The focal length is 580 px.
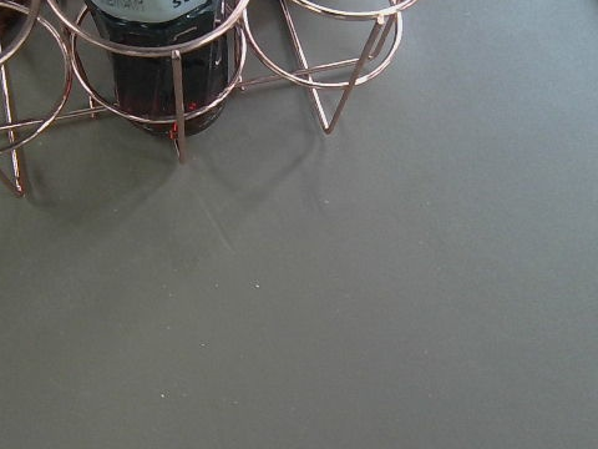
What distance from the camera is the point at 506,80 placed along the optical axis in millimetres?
385

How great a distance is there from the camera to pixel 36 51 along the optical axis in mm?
336

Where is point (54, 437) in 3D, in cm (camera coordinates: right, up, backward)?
(-11.9, -10.3, -28.1)

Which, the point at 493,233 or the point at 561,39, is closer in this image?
the point at 493,233

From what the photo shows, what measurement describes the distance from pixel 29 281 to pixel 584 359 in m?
0.310

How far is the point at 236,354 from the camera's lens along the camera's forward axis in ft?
1.006

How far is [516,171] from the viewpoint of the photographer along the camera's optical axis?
366 millimetres

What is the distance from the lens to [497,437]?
12.50 inches

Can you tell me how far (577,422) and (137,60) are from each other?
0.979ft

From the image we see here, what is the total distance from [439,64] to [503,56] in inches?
1.86

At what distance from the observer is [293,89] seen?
35.7 cm

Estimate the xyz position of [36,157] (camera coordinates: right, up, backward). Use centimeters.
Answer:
(-14.7, 3.7, -31.9)

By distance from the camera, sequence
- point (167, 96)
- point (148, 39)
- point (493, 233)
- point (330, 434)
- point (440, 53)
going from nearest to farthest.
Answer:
point (148, 39) < point (167, 96) < point (330, 434) < point (493, 233) < point (440, 53)

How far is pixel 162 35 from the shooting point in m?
0.238

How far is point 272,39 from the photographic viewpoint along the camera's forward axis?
36.5cm

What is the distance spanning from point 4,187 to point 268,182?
0.146m

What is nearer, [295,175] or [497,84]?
[295,175]

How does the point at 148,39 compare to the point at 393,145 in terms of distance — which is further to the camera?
the point at 393,145

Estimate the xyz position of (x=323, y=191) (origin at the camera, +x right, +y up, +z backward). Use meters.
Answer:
(0.014, 0.020, -0.341)

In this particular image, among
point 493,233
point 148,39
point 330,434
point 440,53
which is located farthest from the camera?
point 440,53

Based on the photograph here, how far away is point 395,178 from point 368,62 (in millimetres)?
80

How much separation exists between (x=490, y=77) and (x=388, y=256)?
145 millimetres

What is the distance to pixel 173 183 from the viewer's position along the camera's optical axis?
32.7 cm
